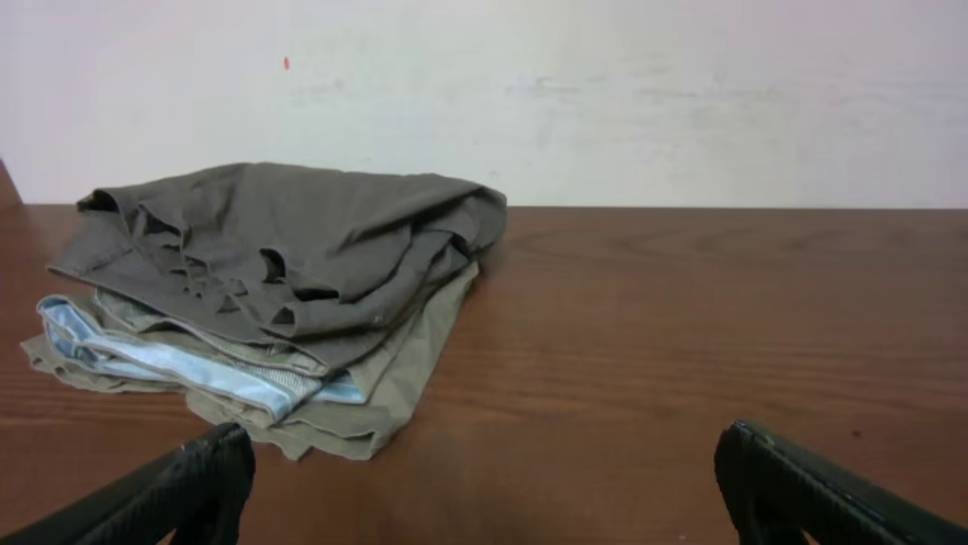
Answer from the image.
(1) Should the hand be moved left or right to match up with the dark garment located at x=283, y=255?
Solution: left
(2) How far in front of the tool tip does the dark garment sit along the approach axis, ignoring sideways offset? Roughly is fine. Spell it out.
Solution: one hundred ninety-eight millimetres
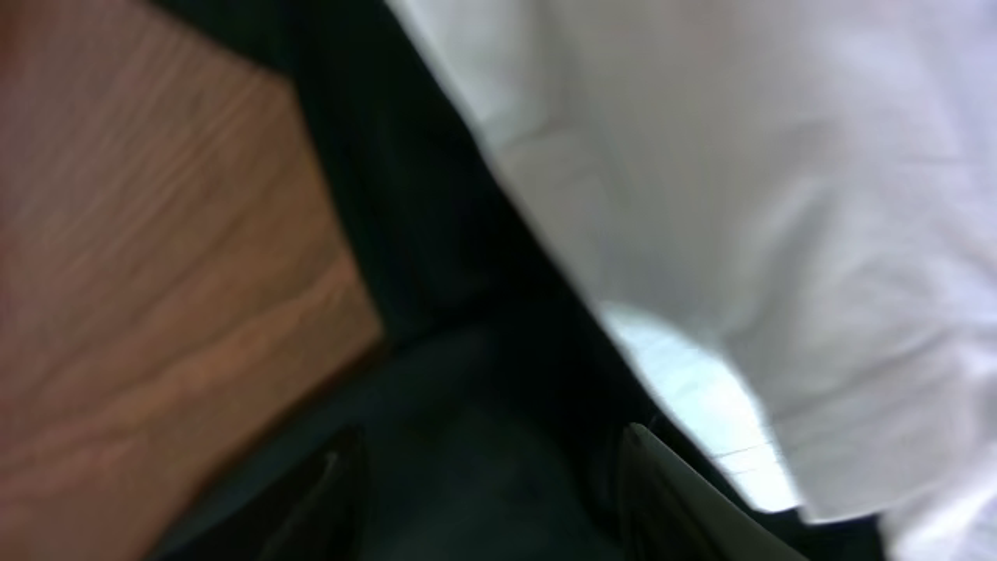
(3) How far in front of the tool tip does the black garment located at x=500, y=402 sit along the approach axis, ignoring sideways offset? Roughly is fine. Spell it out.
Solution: fifty-eight millimetres
